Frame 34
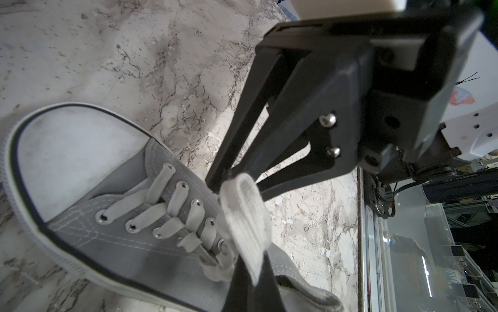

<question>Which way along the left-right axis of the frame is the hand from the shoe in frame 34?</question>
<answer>Right.</answer>
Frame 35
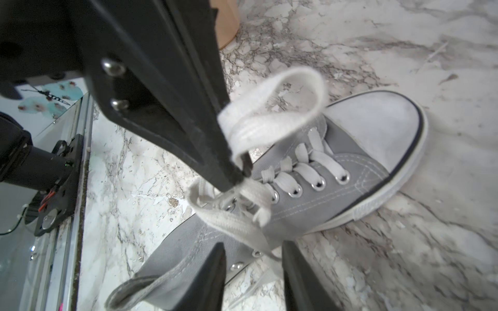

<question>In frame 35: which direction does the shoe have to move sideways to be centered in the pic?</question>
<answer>Left.</answer>
